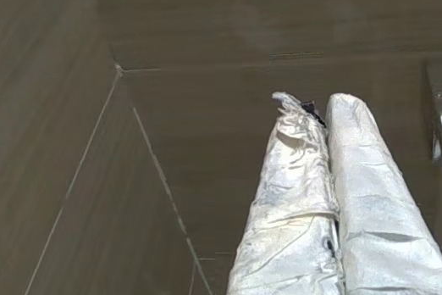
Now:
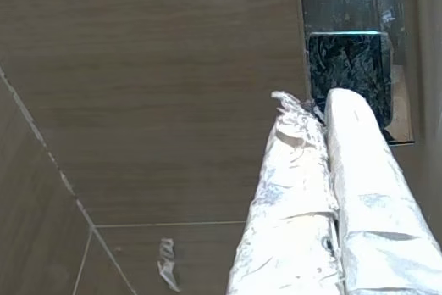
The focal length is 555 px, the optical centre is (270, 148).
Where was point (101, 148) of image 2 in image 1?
[216, 201]
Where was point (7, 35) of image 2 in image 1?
[166, 121]
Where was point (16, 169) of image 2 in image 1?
[148, 214]
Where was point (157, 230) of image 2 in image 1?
hidden
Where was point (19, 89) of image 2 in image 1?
[165, 157]
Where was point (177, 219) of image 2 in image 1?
hidden
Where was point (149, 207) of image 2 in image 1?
hidden
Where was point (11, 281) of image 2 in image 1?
out of view
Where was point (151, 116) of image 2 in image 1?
hidden
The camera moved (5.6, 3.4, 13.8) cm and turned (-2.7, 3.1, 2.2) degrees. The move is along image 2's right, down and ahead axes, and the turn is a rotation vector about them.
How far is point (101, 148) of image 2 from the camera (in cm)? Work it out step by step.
Match in image 1: (216, 201)
Lens distortion: small
Without the rotation = (216, 201) rotated by (2.7, -3.1, -2.2) degrees = (187, 178)
Parallax in x = 187 - 101 = 86 px
Pixels from centre = 187 - 270 = -83 px
Depth = (focal length × move right - pixels from centre × move ahead) / parallax = (555 × 5.6 - (-83) × 13.8) / 86 = (3108 - (-1145.4)) / 86 = 4253.4 / 86 = 49.5 cm
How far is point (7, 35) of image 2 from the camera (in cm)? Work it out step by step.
Match in image 1: (166, 121)
Lens distortion: small
Without the rotation = (166, 121) rotated by (2.7, -3.1, -2.2) degrees = (133, 99)
Parallax in x = 133 - 7 = 126 px
Pixels from centre = 133 - 270 = -137 px
Depth = (focal length × move right - pixels from centre × move ahead) / parallax = (555 × 5.6 - (-137) × 13.8) / 126 = (3108 - (-1890.6)) / 126 = 4998.6 / 126 = 39.7 cm
